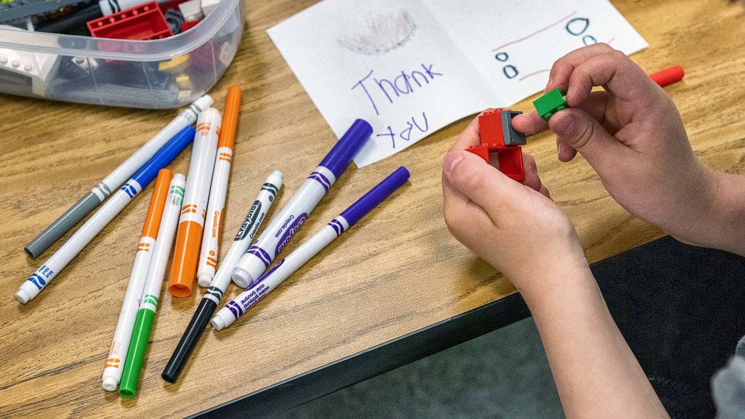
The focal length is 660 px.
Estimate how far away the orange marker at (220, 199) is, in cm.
59.2
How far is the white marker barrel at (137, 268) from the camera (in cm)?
53.8
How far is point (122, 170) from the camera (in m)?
0.59
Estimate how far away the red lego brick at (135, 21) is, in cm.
66.3
